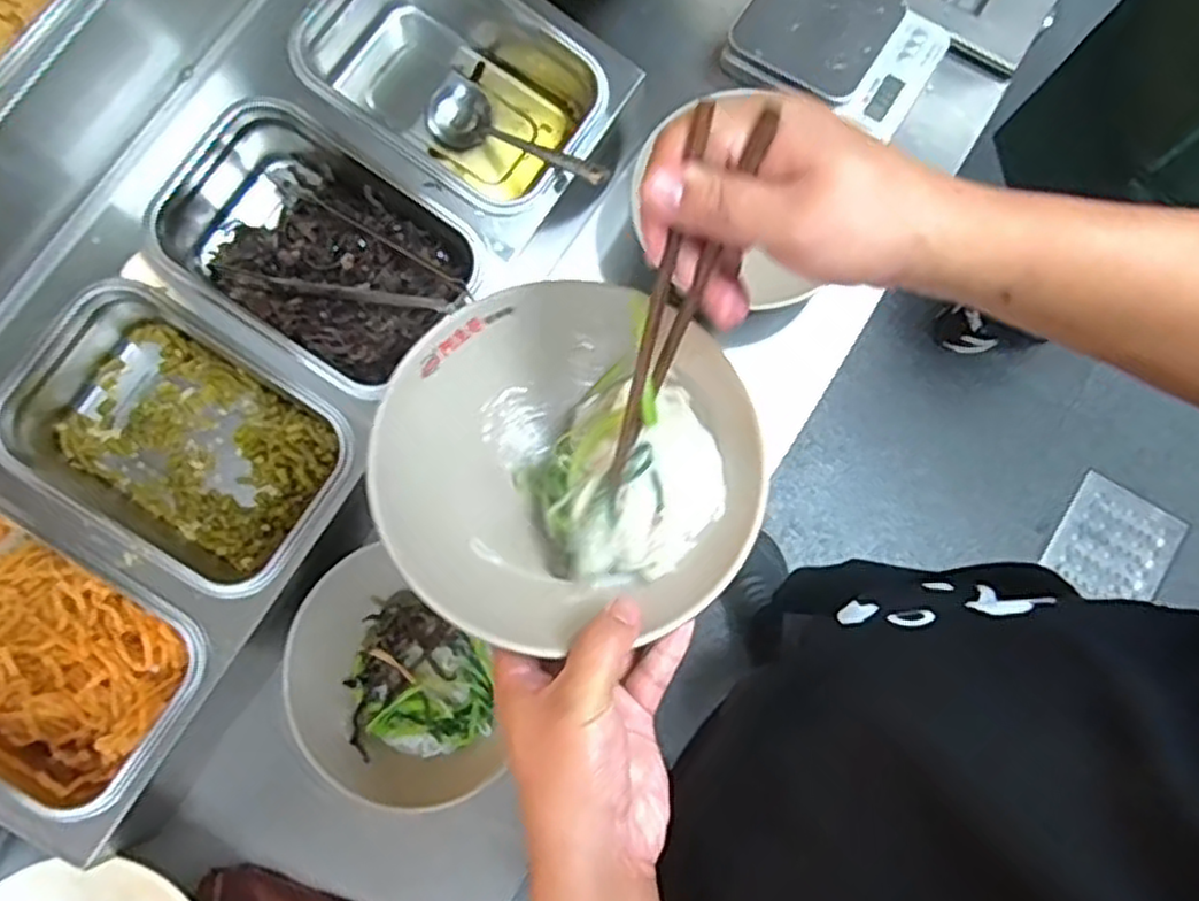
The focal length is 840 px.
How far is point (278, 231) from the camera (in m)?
0.628
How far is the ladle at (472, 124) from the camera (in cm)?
71.9
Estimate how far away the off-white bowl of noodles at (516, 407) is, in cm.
46.9
